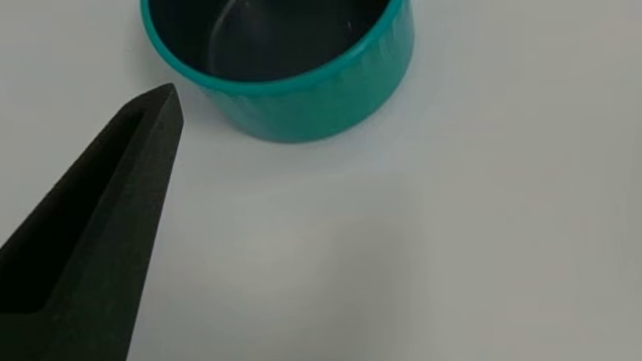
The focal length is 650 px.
As seen in the photo, which lies farther from the camera: point [218, 281] or point [578, 314]?
Answer:
Point [218, 281]
Please tell me the depth of point [469, 145] as seen from the camera. Answer in millimeters.
Answer:
287 mm
Is point [104, 77] more in the foreground than point [540, 306]? Answer yes or no.
Answer:
No
Say the depth of point [302, 100]. Answer in millimeters.
Answer:
256 mm
Could you estimate how far point [609, 52] is from the camera (millimeters)?
Answer:
285 mm
Point [469, 145] and point [578, 314]: distance (millimeters)?
Answer:
85 mm
Quick check: how far is point [540, 306] from point [302, 100] (millimeters)?
Answer:
126 mm
Calculate the distance from point [218, 281] to point [104, 77]. Answer in millimeters.
Answer:
128 mm
